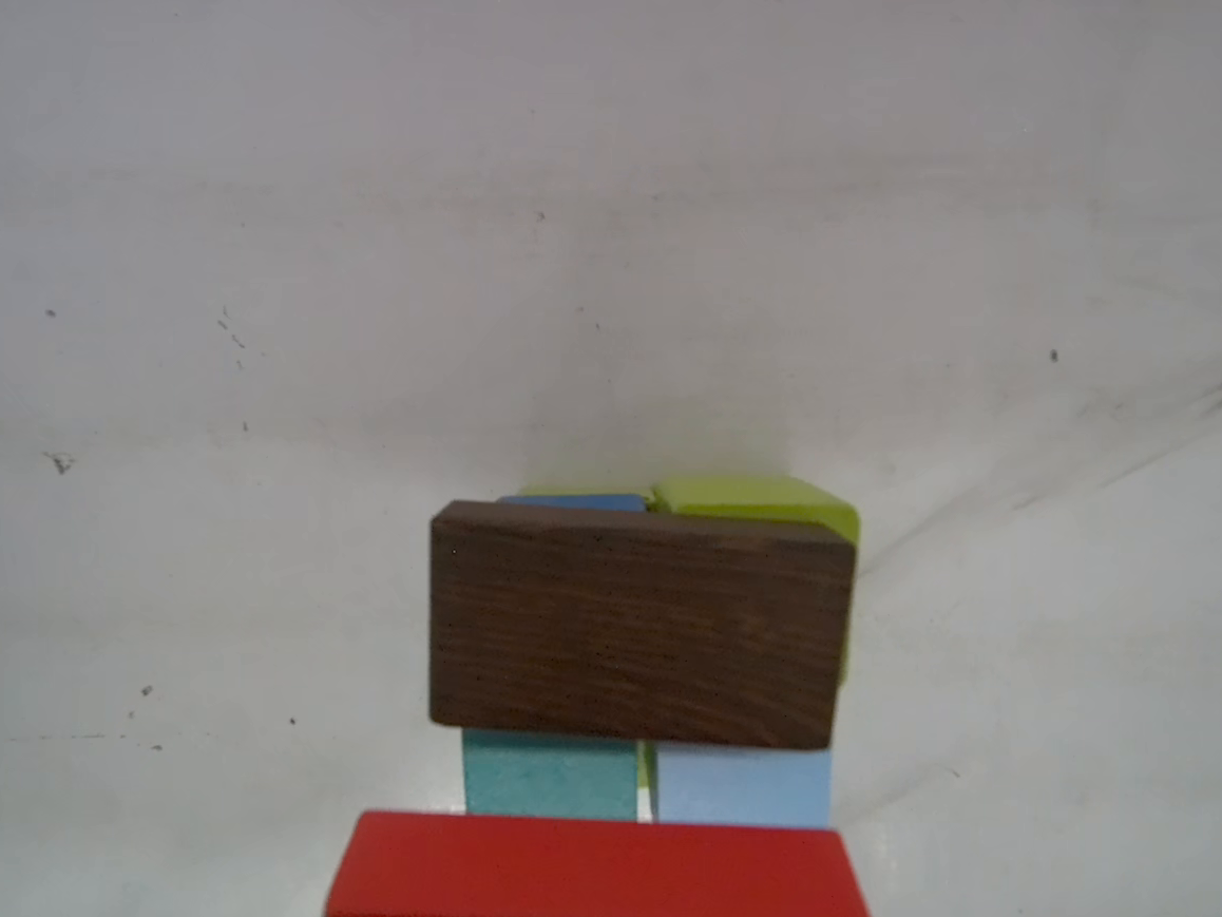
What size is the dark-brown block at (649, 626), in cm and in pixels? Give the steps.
Real size ~ 5.9 cm
Opposite edges: (431, 611), (844, 640)
Size in the image = sqrt((844 - 431)**2 + (640 - 611)**2) = 414 px
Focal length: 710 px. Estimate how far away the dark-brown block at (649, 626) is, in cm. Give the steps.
Distance = focal length * real size / size in the image = 710 * 5.9 / 414 = 10.1 cm
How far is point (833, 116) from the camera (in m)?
0.140
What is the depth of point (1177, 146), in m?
0.139
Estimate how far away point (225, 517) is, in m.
0.160
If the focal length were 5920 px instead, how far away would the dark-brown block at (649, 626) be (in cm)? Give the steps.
Distance = focal length * real size / size in the image = 5920 * 5.9 / 414 = 84.4 cm
